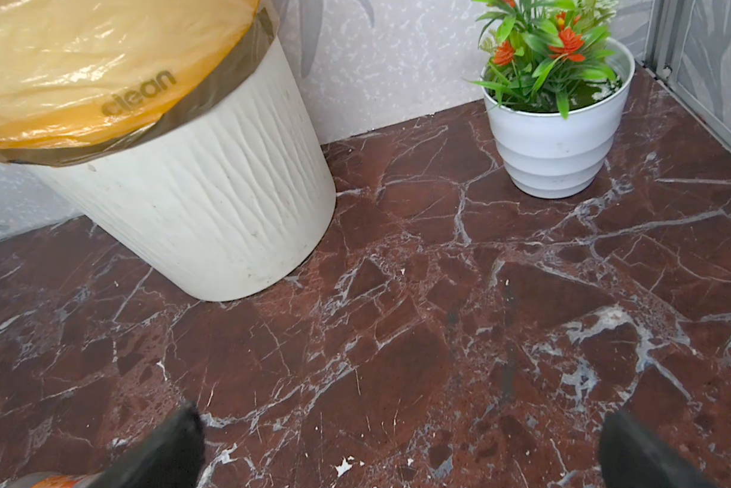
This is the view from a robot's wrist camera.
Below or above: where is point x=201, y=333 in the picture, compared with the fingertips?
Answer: Point x=201, y=333 appears above the fingertips in the picture.
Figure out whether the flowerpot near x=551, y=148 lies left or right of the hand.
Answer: From the hand's current position, the flowerpot near x=551, y=148 is to the right.
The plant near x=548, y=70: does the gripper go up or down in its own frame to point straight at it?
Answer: In the gripper's frame, pointing straight at the plant near x=548, y=70 requires the gripper to move up.
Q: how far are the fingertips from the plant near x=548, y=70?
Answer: From the fingertips, the distance to the plant near x=548, y=70 comes to 27.4 cm.
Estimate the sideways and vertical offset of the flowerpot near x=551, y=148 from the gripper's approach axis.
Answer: To center the flowerpot near x=551, y=148 on the tool axis, the gripper moves 14.1 cm to the right and 3.6 cm down.
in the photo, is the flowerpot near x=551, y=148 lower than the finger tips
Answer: No.
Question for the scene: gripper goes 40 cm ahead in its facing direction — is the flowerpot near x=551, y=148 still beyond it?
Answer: no
